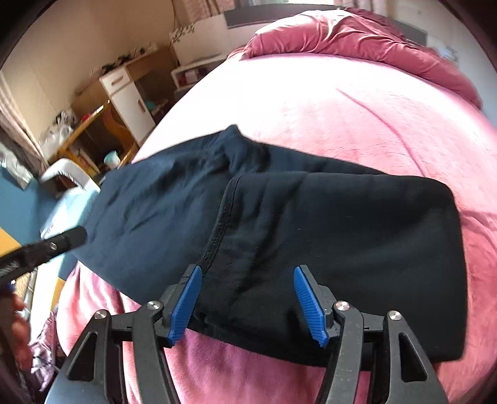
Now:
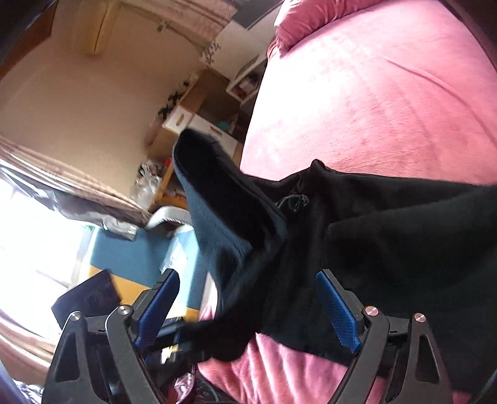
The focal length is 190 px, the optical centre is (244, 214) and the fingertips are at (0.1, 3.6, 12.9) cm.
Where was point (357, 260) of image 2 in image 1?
[259, 212]
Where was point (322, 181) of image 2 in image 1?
[234, 142]
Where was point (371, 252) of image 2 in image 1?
[279, 205]
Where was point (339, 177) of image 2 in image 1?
[252, 143]
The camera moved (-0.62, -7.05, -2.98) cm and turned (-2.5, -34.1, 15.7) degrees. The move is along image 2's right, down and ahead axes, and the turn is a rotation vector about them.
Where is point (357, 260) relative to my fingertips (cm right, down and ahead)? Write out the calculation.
In image 1: (259, 212)
Lens distortion: too large to triangulate
Depth ≈ 15.9 cm
Right of the camera ≈ 11.2 cm
Down from the camera ≈ 4.6 cm
From the fingertips = (right, down, depth) − fingertips = (11.2, 4.6, 15.9) − (0.1, 3.6, 12.9) = (11.1, 1.0, 3.0) cm
If I closed now, would that point be between the fingertips? no
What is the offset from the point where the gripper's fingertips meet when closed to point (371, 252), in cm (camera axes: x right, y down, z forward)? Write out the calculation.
In image 1: (279, 205)
Lens distortion: too large to triangulate
Depth ≈ 14.8 cm
Right of the camera ≈ 12.0 cm
Down from the camera ≈ 3.7 cm
From the fingertips = (right, down, depth) − fingertips = (12.0, 3.7, 14.8) − (0.1, 3.6, 12.9) = (11.9, 0.1, 1.9) cm
If I closed now, would that point be between the fingertips? no
